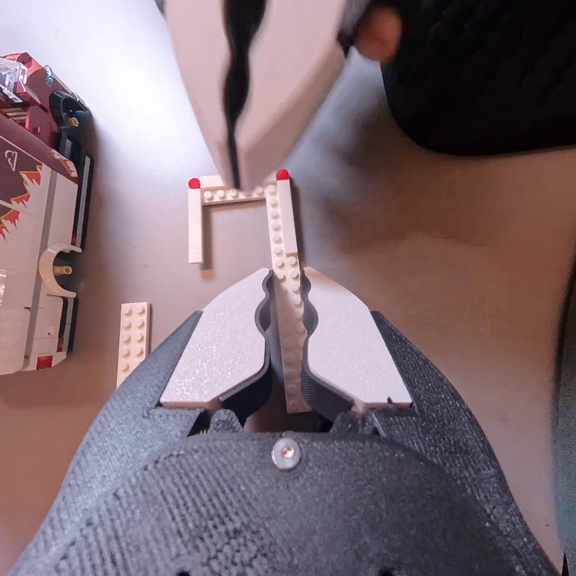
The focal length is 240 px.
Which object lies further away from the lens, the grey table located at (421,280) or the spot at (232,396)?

The grey table located at (421,280).

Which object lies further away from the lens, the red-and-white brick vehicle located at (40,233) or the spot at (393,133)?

The spot at (393,133).

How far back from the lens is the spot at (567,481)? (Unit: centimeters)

11.3 centimeters.

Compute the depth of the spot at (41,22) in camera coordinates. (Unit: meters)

0.192 meters.

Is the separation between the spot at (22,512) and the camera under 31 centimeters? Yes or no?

Yes.

